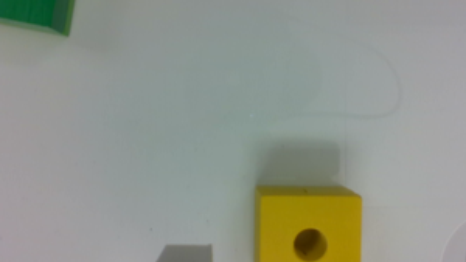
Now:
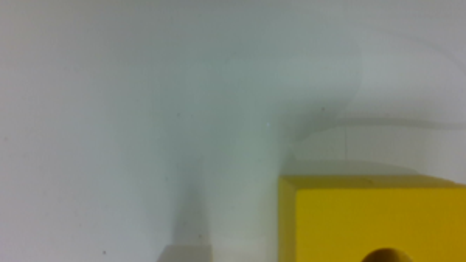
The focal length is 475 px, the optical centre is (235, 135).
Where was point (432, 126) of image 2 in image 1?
[348, 157]
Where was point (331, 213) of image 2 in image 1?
[280, 208]
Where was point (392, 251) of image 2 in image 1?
[315, 230]
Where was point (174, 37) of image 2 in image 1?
[194, 102]
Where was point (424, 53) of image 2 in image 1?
[344, 113]
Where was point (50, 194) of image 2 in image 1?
[119, 194]
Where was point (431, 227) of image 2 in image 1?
[335, 217]
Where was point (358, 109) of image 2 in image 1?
[303, 146]
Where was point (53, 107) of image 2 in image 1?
[122, 143]
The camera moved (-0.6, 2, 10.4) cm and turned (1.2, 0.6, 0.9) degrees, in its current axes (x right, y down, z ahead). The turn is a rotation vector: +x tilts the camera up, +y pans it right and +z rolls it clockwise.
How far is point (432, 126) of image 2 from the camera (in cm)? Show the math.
Same point in image 1: (348, 157)
Lens distortion: small
Without the rotation = (348, 157) rotated by (-1.2, -0.6, -0.9) degrees = (343, 165)
Disparity in x = 343 - 432 = -89 px
Pixels from centre = 343 - 235 = 108 px
Depth = (focal length * move right - pixels from centre * move ahead) / disparity = (475 * (-0.6) - 108 * 10.4) / (-89) = (-285 - 1123.2) / (-89) = -1408.2 / (-89) = 15.8 cm
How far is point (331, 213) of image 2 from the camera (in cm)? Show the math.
Same point in image 1: (280, 208)
Lens distortion: small
Without the rotation = (280, 208) rotated by (-1.2, -0.6, -0.9) degrees = (276, 217)
Disparity in x = 276 - 331 = -55 px
Pixels from centre = 276 - 235 = 41 px
Depth = (focal length * move right - pixels from centre * move ahead) / disparity = (475 * (-0.6) - 41 * 10.4) / (-55) = (-285 - 426.4) / (-55) = -711.4 / (-55) = 12.9 cm
